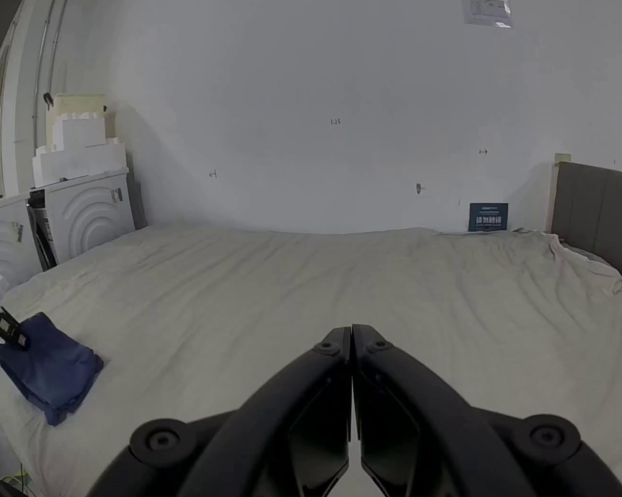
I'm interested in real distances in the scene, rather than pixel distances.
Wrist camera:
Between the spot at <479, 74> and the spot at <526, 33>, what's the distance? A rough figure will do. Approximately 33 centimeters
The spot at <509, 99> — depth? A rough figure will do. Approximately 77 centimeters
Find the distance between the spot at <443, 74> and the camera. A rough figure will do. Approximately 82 centimeters
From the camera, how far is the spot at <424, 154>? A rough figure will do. Approximately 97 centimeters
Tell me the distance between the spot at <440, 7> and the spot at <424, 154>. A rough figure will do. Approximately 66 centimeters
